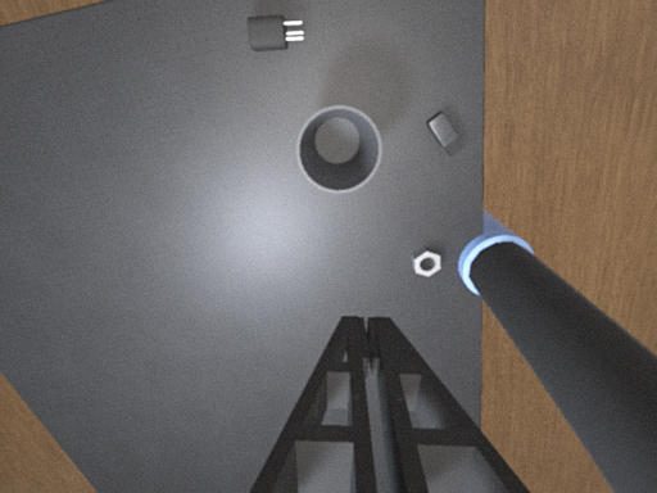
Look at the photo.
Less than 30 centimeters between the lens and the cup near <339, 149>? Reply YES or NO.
NO
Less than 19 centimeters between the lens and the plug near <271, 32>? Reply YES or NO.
NO
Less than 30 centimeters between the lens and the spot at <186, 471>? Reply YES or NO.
NO
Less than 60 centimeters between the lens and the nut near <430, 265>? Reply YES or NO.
YES
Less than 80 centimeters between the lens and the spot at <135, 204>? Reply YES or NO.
YES
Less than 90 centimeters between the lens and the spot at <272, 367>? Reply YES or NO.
YES
